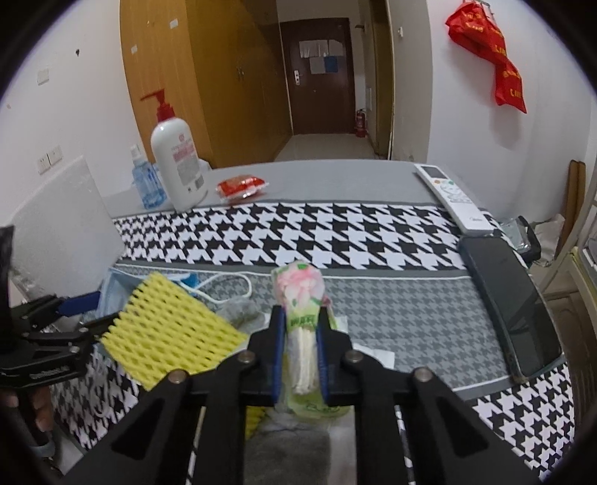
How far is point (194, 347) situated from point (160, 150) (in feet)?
0.902

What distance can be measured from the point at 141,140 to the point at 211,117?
0.591 meters

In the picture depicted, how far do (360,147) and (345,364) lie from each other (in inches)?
122.27

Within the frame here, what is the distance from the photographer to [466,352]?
127 mm

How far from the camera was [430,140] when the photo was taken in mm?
927

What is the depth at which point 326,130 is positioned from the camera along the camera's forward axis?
10.892ft

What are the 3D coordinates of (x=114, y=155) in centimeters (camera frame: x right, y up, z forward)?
(-119.1, 64.1, 101.2)

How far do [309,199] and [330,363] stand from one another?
0.256 meters

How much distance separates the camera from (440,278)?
183mm

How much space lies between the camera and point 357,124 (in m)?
3.007

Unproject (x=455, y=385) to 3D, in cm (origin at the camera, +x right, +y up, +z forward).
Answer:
(10.9, -9.2, 11.2)

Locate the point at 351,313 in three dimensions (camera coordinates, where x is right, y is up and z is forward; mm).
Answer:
(41, -46, 171)

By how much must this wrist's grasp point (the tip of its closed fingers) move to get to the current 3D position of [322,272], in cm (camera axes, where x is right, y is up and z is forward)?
(2.1, 2.0, 7.7)

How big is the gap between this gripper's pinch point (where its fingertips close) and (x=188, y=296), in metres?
0.075

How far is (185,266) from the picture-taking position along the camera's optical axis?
23.2 centimetres

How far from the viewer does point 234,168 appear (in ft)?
1.426

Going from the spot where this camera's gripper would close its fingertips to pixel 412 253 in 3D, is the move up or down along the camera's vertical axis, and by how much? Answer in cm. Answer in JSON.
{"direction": "up", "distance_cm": 3.7}

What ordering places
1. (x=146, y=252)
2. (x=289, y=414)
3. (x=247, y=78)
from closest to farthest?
(x=289, y=414) → (x=146, y=252) → (x=247, y=78)

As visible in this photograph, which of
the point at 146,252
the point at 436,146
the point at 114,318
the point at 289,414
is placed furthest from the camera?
the point at 436,146

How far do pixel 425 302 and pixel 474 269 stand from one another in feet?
0.219

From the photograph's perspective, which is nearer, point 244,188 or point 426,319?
point 426,319

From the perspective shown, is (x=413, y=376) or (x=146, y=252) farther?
(x=146, y=252)

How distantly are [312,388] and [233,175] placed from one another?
403mm

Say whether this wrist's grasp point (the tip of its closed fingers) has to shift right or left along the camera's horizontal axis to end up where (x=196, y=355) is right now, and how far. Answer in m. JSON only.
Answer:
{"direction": "left", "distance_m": 0.064}

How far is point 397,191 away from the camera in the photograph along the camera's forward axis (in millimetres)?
303

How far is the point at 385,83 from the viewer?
181.4 centimetres

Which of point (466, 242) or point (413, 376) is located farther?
point (466, 242)
